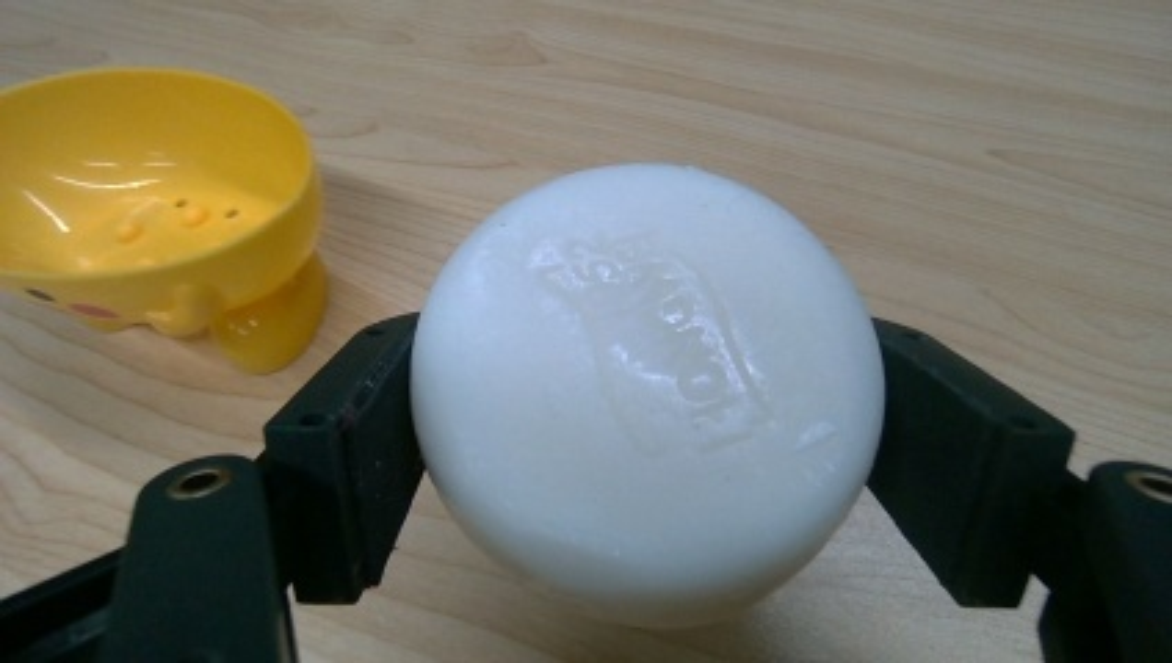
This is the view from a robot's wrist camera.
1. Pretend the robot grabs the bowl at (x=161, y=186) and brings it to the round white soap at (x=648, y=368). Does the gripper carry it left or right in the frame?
Right
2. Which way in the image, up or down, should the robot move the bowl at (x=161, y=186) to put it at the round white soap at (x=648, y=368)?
Down
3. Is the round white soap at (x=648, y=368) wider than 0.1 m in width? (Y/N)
N
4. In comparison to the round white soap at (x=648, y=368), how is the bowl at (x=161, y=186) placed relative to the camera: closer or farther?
Farther
